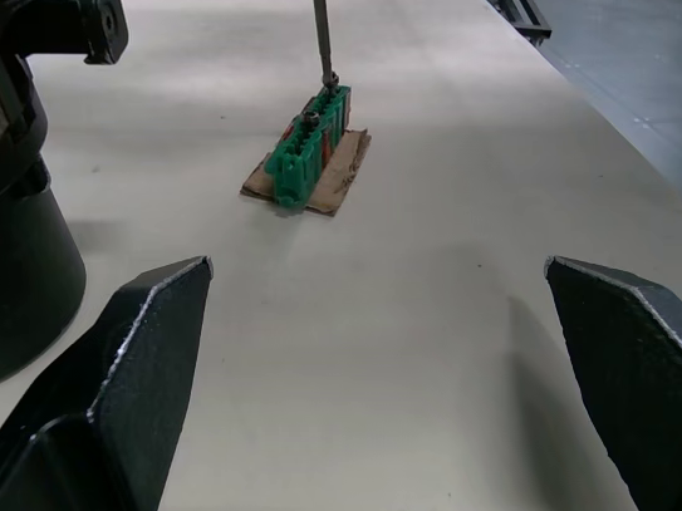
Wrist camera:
Operator: Tell me which of point 431,209 and point 372,69 sits nearer to the lens.
(A) point 372,69
(B) point 431,209
Robot: (B)
Operator: i need the depth for point 254,325
(A) 5.2 centimeters
(B) 10.8 centimeters
Robot: (B)
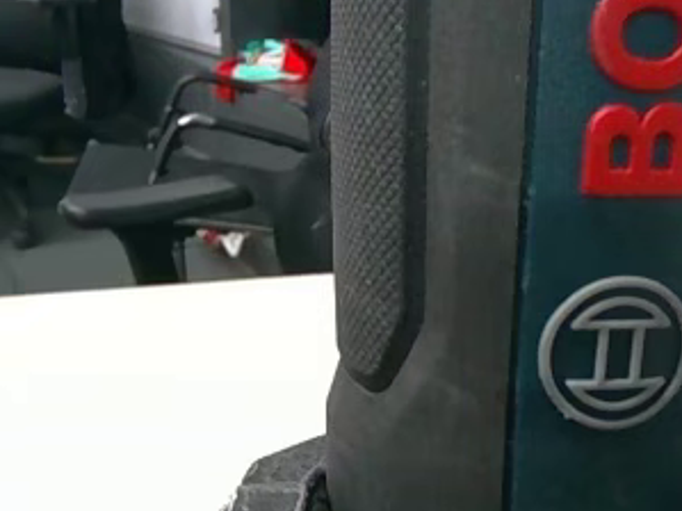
Operator: Tell me which of point 660,231 and point 53,493 sits nearer to the lens.
(A) point 660,231
(B) point 53,493
Robot: (A)
Operator: i need the depth for the electric screwdriver at 591,274
(A) 6.0 centimeters
(B) 13.1 centimeters
Robot: (A)
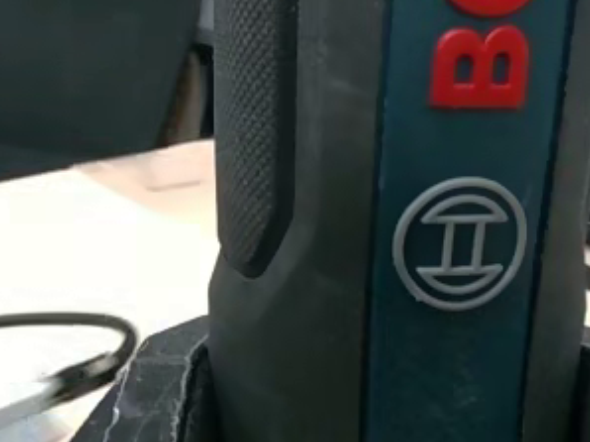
Operator: i need the depth for the screwdriver at 428,179
(A) 3.6 centimeters
(B) 10.4 centimeters
(C) 6.1 centimeters
Robot: (C)
